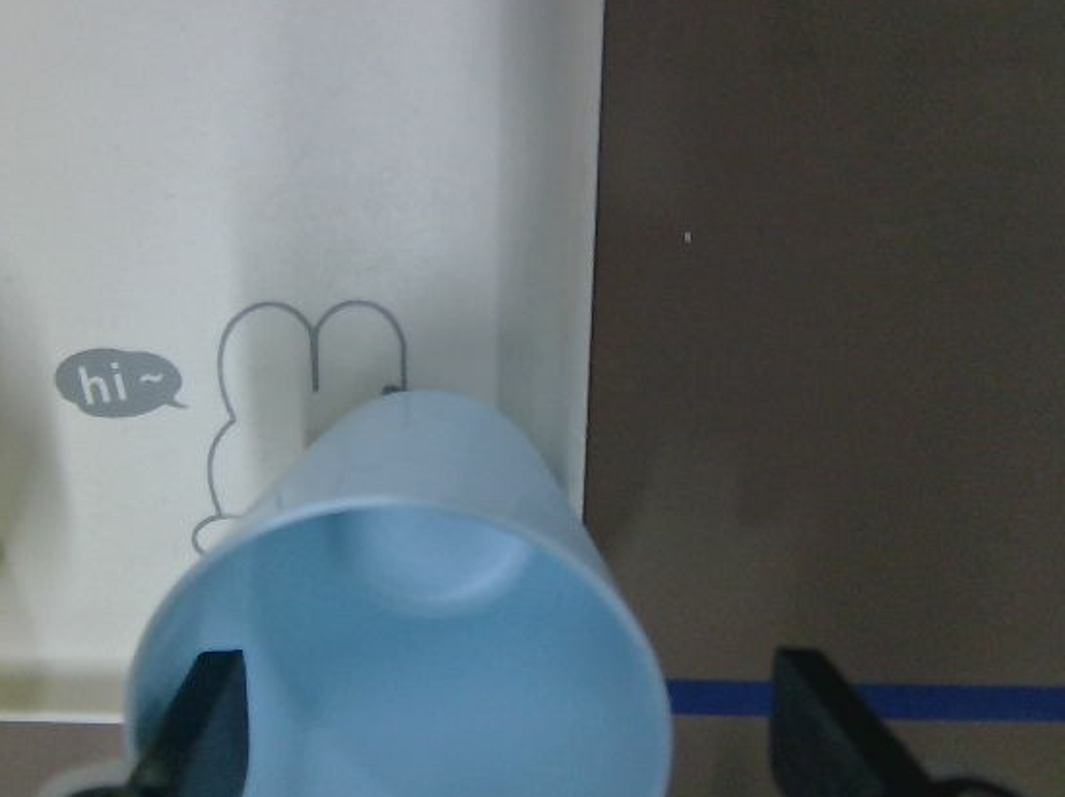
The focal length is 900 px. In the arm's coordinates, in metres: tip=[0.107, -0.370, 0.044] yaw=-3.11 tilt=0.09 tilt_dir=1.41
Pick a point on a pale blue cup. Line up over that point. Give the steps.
Pale blue cup: at (406, 637)
Where the gripper would land: (508, 562)
Gap right in the picture ~ -0.022 m
Gap up in the picture ~ -0.012 m
Picture right, in the arm's axes = (cos(yaw), sin(yaw)) = (cos(-3.11), sin(-3.11)) = (-1.000, -0.032)
Picture up, in the arm's axes = (-sin(yaw), cos(yaw)) = (0.032, -1.000)
Move = gap right * picture right + gap up * picture up = -0.022 * (-1.000, -0.032) + (-0.012) * (0.032, -1.000) = (0.022, 0.013) m
Goal = tip + move = (0.107, -0.370) + (0.022, 0.013) = (0.129, -0.357) m
Distance to move = sqrt(0.022**2 + 0.013**2) = 0.026 m
Lined up before moving (within 0.02 m)? 0.026 >= 0.02, so no
